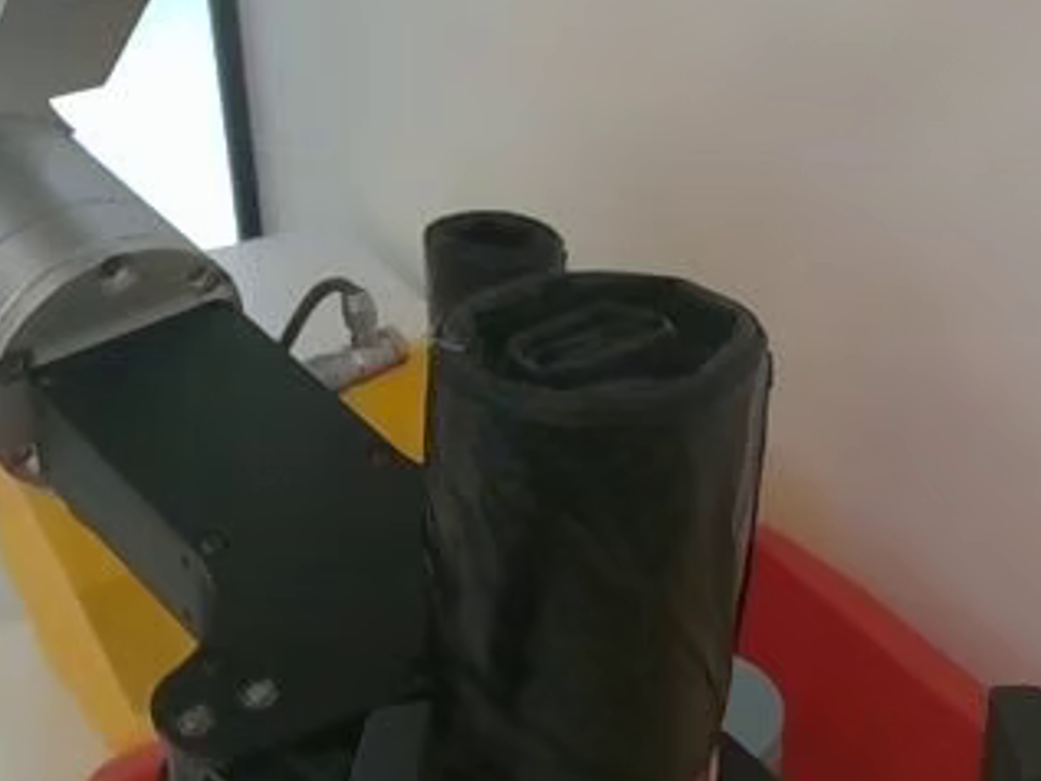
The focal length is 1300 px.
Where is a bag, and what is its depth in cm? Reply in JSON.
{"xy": [589, 595], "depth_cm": 15.3}
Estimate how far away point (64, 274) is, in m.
0.228
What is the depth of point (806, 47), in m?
0.430
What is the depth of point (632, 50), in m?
0.514
